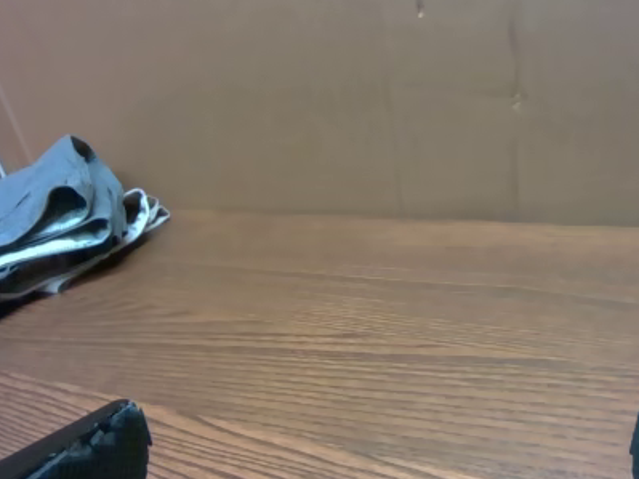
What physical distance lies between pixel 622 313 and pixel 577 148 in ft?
0.721

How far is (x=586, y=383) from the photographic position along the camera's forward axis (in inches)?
13.60

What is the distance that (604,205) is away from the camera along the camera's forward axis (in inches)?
22.08

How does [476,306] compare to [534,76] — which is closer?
[476,306]

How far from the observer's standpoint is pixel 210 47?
2.299 feet

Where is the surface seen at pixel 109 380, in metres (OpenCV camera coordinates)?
(-0.171, 0.117, 0.454)

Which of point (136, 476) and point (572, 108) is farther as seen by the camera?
point (572, 108)

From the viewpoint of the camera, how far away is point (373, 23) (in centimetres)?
59.3

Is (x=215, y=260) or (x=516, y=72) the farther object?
(x=215, y=260)

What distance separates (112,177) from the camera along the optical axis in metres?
0.712

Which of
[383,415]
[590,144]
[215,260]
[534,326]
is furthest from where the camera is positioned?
[215,260]

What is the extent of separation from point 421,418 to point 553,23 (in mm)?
420

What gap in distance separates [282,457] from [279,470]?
10 mm

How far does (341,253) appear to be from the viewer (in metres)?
0.604

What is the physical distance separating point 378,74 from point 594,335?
385 mm

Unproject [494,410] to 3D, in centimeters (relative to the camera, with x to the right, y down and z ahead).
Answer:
(11.9, 11.7, 34.0)

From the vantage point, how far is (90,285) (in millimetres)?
631

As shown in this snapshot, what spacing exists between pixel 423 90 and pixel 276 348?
0.344m

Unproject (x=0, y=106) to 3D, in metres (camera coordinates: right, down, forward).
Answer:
(-0.525, -0.222, 0.937)

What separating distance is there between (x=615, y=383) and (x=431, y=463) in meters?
0.146

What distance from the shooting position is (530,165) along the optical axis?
58.1 cm

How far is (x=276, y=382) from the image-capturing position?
1.356 feet

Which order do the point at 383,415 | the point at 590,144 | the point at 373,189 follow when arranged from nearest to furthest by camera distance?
the point at 383,415
the point at 590,144
the point at 373,189
